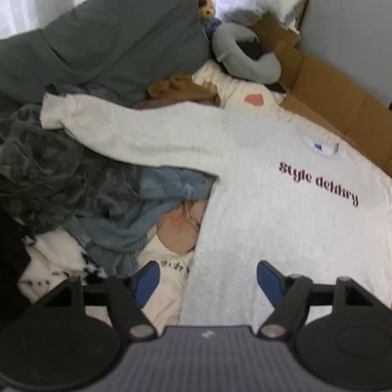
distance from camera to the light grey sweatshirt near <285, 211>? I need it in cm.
approximately 51 centimeters

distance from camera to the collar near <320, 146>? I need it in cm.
approximately 64 centimeters

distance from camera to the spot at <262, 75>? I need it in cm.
approximately 68 centimeters

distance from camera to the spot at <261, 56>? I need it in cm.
approximately 70 centimeters

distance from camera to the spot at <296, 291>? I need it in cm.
approximately 8 centimeters

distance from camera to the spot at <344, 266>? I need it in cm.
approximately 44 centimeters

